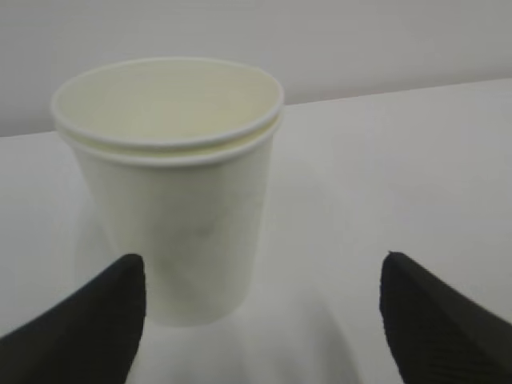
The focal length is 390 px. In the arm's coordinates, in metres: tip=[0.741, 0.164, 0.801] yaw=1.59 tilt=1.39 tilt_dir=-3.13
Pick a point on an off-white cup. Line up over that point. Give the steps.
Off-white cup: pixel (157, 156)
Spot straight below the gripper: (256, 366)
Offset right in the image ≈ -0.031 m
Offset up in the image ≈ 0.008 m
Image right, in the arm's axes = (cos(yaw), sin(yaw)) = (cos(1.59), sin(1.59)) = (-0.019, 1.000)
Image up, in the arm's axes = (-sin(yaw), cos(yaw)) = (-1.000, -0.019)
Move = offset right × image right + offset up × image up = -0.031 × (-0.019, 1.000) + 0.008 × (-1.000, -0.019) = (-0.007, -0.031) m
Goal = tip + move = (0.741, 0.164) + (-0.007, -0.031) = (0.734, 0.133) m
Length of the move = √((-0.007)² + (-0.031)²) = 0.032 m
Lined up already (within 0.02 m)? 0.032 ≥ 0.02, so no
